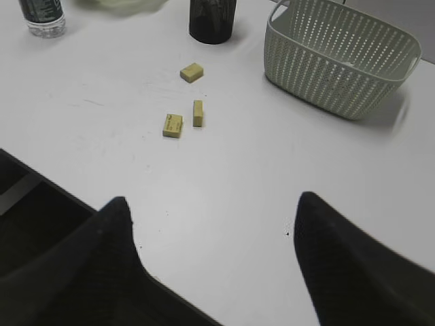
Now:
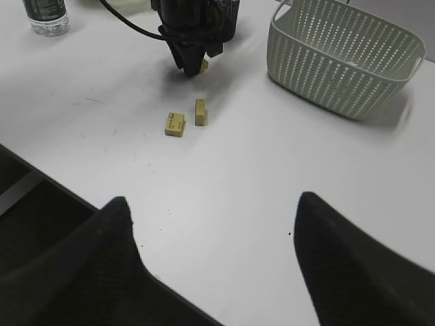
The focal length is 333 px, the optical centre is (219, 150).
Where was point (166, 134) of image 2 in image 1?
[164, 135]
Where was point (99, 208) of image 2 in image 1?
[98, 209]
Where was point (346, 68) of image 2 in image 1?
[343, 69]
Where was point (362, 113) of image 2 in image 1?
[359, 113]
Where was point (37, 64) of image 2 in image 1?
[35, 67]
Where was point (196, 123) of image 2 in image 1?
[194, 125]
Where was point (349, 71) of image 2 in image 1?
[346, 71]
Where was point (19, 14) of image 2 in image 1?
[16, 17]
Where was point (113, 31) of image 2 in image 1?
[110, 33]
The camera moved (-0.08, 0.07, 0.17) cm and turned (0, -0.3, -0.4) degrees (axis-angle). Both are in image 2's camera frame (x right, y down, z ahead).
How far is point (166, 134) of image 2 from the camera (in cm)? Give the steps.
In image 1: (164, 135)
Lens distortion: small
With the camera's turn undone = (164, 135) rotated by (0, 0.3, 0.4) degrees = (166, 135)
Disparity in y = 135 - 134 = 1 px, too small to triangulate
Depth by eye ≈ 43.0 cm
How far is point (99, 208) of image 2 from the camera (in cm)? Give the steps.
In image 1: (98, 209)
Lens distortion: small
With the camera's turn undone = (98, 209) rotated by (0, 0.3, 0.4) degrees = (100, 208)
Disparity in x = 100 - 99 = 1 px, too small to triangulate
Depth by eye ≈ 35.9 cm
